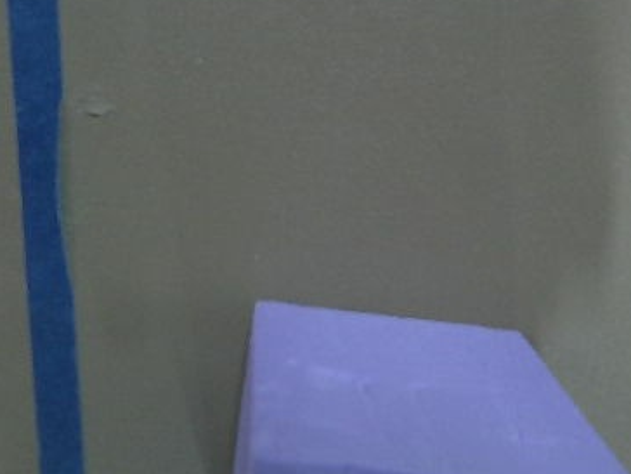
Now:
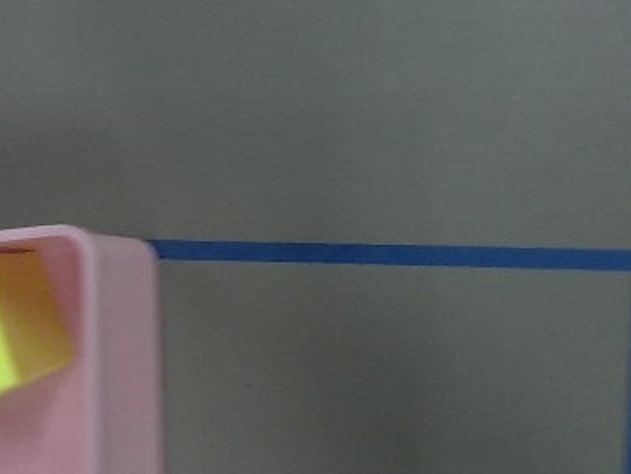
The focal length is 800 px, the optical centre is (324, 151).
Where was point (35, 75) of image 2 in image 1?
out of view
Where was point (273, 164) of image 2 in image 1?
out of view
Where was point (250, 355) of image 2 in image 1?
out of view
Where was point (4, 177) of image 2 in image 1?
out of view
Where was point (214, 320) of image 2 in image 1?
out of view
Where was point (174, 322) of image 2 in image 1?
out of view
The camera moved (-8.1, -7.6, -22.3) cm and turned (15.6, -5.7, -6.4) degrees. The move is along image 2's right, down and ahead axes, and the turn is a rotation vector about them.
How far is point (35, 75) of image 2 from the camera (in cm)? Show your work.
Same point in image 1: out of view, so can't triangulate
Depth by eye ≈ 40.6 cm
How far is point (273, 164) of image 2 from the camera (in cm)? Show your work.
Same point in image 1: out of view, so can't triangulate
Depth by eye ≈ 39.8 cm
